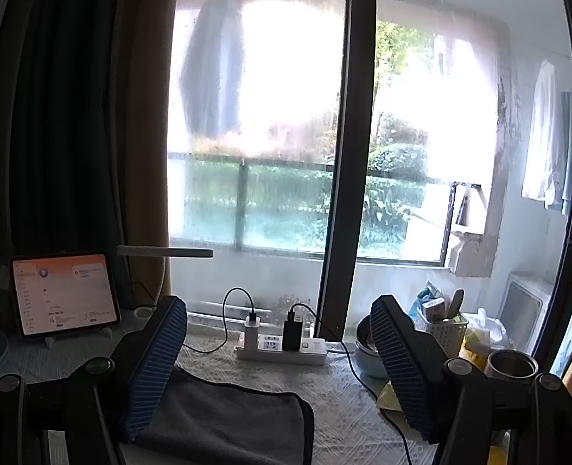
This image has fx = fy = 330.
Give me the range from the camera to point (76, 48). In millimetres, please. 564 mm
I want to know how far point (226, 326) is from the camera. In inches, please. 31.2 in
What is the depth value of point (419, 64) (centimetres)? 73.7 cm
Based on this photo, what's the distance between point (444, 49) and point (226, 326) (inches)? 36.1 in
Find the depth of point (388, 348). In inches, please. 3.9 in
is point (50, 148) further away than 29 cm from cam Yes
